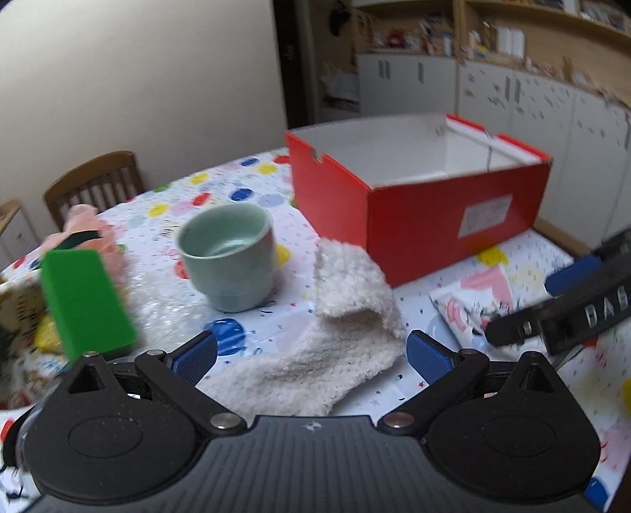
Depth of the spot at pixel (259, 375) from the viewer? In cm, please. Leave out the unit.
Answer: 18.9
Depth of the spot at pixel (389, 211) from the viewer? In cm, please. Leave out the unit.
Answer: 21.2
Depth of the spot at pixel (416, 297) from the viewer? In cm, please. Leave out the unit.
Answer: 26.3
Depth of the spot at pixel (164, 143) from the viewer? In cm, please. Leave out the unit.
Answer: 105.2
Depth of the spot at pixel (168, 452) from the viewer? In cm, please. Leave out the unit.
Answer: 4.4
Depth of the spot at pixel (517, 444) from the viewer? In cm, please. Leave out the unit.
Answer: 4.2
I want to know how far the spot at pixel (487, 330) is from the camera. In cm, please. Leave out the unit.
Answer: 16.5
